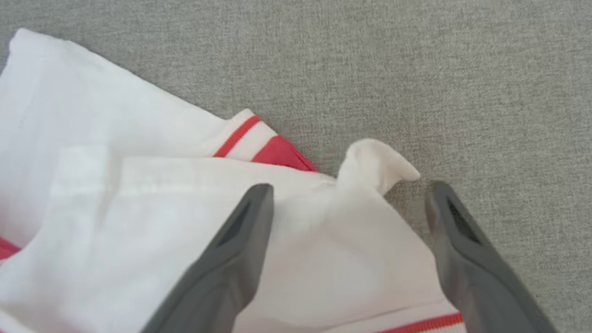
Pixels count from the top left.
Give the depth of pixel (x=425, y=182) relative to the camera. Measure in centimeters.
14.5 cm.
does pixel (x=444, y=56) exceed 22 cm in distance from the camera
No.
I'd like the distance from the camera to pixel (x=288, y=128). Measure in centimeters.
16.1 cm.
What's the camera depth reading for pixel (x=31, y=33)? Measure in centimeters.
18.9 cm.
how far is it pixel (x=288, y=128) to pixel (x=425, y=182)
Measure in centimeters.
6.0 cm.
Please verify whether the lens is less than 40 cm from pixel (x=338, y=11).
Yes.
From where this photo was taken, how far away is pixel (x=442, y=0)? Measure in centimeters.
16.2 cm.
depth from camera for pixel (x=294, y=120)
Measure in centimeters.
16.2 cm.
